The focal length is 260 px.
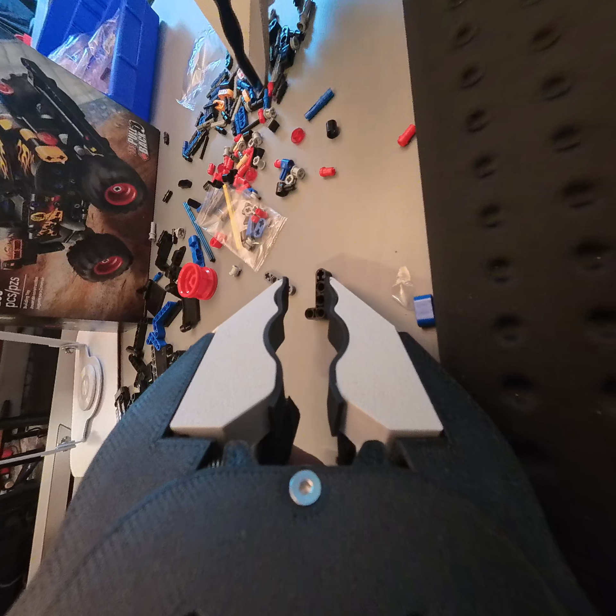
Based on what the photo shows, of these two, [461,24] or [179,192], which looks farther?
[179,192]

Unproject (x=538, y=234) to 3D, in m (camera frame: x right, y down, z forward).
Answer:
(0.081, -0.026, 0.091)

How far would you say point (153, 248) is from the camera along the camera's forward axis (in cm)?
31.7

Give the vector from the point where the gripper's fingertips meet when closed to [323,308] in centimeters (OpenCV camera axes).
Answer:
(0.9, 1.6, 0.4)

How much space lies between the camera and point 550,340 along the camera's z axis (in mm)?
86

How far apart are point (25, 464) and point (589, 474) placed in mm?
2652

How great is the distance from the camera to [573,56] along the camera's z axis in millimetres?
91

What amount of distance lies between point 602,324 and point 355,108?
0.172 meters

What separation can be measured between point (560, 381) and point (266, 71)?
0.279 m

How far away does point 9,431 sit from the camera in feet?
3.840

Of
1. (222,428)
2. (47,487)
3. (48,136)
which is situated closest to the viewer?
(222,428)

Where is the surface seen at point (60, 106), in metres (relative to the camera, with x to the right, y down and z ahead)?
(-0.251, -0.204, 0.262)

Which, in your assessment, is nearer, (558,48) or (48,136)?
(558,48)

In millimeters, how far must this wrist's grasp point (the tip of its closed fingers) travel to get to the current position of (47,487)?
620

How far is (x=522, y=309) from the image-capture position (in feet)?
0.300

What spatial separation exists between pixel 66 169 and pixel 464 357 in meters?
0.379

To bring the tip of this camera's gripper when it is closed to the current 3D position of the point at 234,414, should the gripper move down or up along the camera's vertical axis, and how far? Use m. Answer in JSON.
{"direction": "down", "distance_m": 0.043}

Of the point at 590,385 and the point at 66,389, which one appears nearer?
the point at 590,385

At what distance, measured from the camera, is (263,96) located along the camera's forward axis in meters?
0.223

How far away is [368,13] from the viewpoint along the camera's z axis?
170 mm

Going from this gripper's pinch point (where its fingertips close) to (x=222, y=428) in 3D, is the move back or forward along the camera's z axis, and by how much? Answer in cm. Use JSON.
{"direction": "back", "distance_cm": 8.9}

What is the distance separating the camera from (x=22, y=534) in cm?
127.6

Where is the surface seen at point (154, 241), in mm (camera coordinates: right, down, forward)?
(-188, -81, 317)

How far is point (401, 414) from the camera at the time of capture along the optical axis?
2.61 inches

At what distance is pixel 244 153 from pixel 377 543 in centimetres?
26.0

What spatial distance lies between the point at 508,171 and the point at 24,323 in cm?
38.8

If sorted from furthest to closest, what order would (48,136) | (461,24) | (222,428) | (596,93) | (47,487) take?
(47,487)
(48,136)
(461,24)
(596,93)
(222,428)
